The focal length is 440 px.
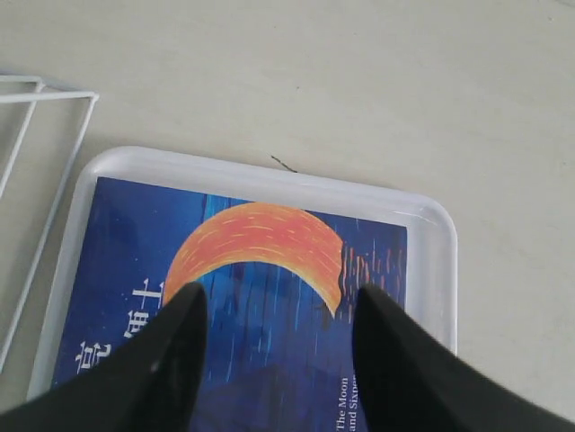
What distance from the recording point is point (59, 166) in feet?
0.94

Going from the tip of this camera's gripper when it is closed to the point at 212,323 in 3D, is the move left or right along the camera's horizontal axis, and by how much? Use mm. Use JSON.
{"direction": "left", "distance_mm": 44}

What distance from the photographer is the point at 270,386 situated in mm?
271

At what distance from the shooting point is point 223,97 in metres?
0.32

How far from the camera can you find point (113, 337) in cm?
25.8

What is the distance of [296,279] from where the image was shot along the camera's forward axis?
288mm

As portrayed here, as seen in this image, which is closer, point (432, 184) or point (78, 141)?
point (78, 141)

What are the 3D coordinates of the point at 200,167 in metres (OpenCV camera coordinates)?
(-0.057, -0.020, 0.299)

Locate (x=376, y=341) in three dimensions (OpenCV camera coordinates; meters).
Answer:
(0.020, 0.032, 0.099)

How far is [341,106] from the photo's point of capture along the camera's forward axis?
0.34 metres

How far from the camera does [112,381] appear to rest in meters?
0.07

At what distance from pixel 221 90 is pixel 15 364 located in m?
0.21

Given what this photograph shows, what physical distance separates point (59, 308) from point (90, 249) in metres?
0.04

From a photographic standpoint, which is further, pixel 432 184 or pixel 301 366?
pixel 432 184

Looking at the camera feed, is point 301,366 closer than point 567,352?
Yes

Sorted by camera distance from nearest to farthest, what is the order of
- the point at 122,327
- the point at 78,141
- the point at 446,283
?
the point at 122,327
the point at 78,141
the point at 446,283

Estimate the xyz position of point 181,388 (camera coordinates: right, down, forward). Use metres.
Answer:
(-0.021, 0.039, 0.091)

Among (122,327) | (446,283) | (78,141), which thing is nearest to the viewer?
(122,327)

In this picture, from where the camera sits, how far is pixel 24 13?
0.30 m

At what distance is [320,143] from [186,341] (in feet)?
0.83

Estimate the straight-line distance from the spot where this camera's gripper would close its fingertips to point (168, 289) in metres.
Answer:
0.17

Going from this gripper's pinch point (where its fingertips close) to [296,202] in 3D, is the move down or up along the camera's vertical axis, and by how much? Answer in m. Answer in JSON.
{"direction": "up", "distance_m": 0.028}

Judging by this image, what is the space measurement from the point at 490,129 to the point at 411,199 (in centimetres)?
10.2

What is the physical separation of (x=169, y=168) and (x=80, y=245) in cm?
7.1

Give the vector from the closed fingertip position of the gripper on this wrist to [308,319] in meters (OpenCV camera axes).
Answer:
(0.015, 0.046, 0.164)

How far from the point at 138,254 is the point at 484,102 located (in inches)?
11.68

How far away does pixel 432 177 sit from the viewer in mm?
344
